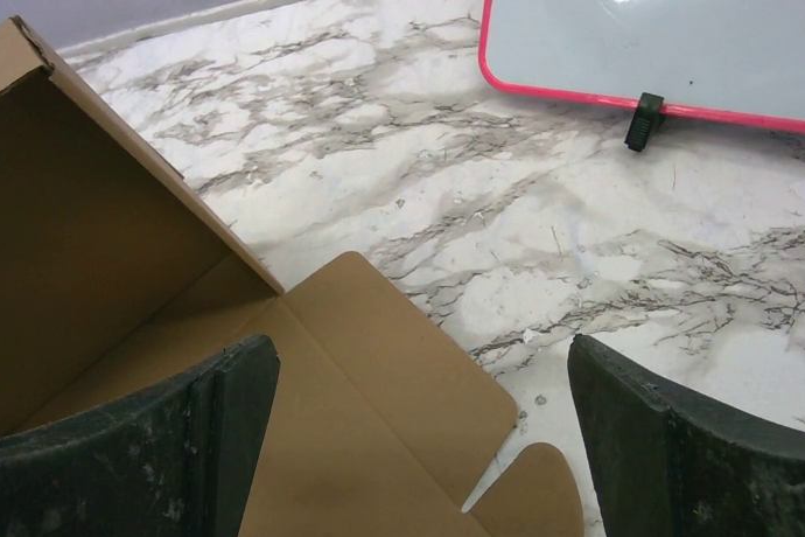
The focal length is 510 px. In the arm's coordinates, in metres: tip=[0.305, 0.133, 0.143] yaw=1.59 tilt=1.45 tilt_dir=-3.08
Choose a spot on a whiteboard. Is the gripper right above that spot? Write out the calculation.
Whiteboard: pixel (793, 64)
Going straight down, the gripper lands at: (496, 454)
Gap right in the image ≈ 0.178 m
Gap up in the image ≈ 0.175 m
Image right, in the arm's axes = (cos(yaw), sin(yaw)) = (cos(1.59), sin(1.59)) = (-0.019, 1.000)
Image up, in the arm's axes = (-sin(yaw), cos(yaw)) = (-1.000, -0.019)
Move = gap right × image right + gap up × image up = 0.178 × (-0.019, 1.000) + 0.175 × (-1.000, -0.019) = (-0.178, 0.175) m
New position = tip + move = (0.305, 0.133) + (-0.178, 0.175) = (0.127, 0.308) m
Length of the move = √((-0.178)² + 0.175²) = 0.250 m
Lined up (within 0.02 m)? 0.250 ≥ 0.02, so no
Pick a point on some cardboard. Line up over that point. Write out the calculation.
Cardboard: pixel (103, 285)
Going straight down, the gripper lands at: (496, 454)
Gap right in the image ≈ -0.222 m
Gap up in the image ≈ 0.097 m
Image right, in the arm's axes = (cos(yaw), sin(yaw)) = (cos(1.59), sin(1.59)) = (-0.019, 1.000)
Image up, in the arm's axes = (-sin(yaw), cos(yaw)) = (-1.000, -0.019)
Move = gap right × image right + gap up × image up = -0.222 × (-0.019, 1.000) + 0.097 × (-1.000, -0.019) = (-0.093, -0.224) m
New position = tip + move = (0.305, 0.133) + (-0.093, -0.224) = (0.212, -0.091) m
Length of the move = √((-0.093)² + (-0.224)²) = 0.243 m
Lined up already (within 0.02 m)? 0.243 ≥ 0.02, so no
